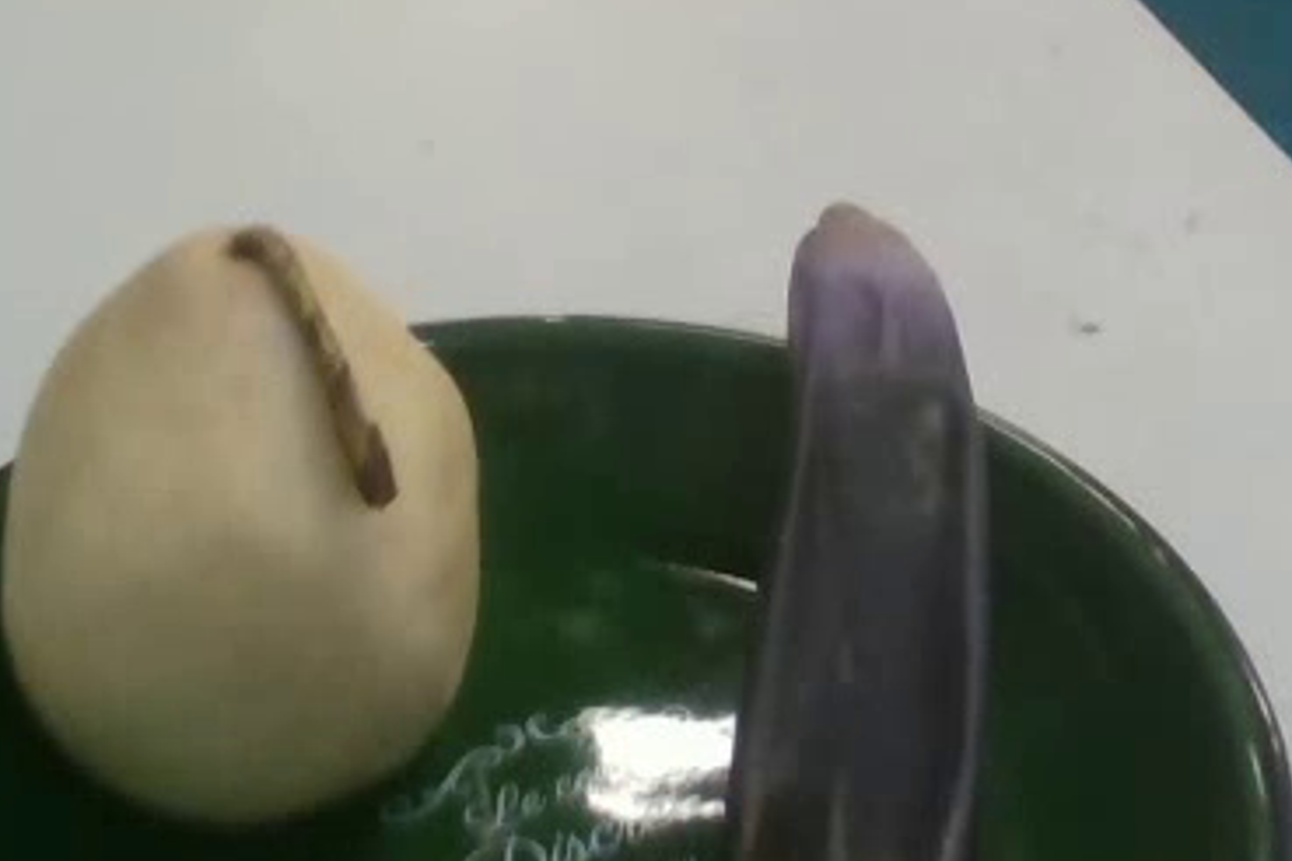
distance from camera to the eggplant?
Answer:
Maybe 315 mm.
What's the distance from my viewpoint to the potato?
Answer:
The camera is 294 mm from the potato.
Width of the potato please.
Answer:
I'd put it at 67 mm.
